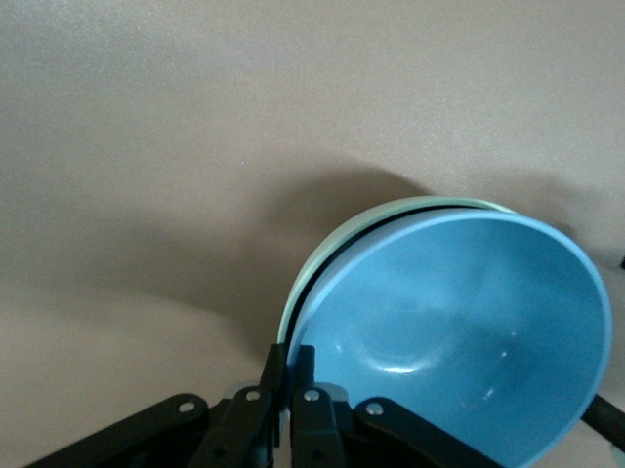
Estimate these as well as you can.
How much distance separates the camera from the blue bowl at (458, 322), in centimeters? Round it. 19 cm.
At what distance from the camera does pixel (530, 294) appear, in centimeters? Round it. 17 cm.
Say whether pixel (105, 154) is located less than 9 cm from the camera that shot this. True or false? False.
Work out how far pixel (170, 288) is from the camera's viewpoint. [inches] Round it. 8 in.
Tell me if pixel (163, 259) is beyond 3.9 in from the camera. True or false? True.
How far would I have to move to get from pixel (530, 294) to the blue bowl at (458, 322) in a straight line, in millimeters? 37 mm.
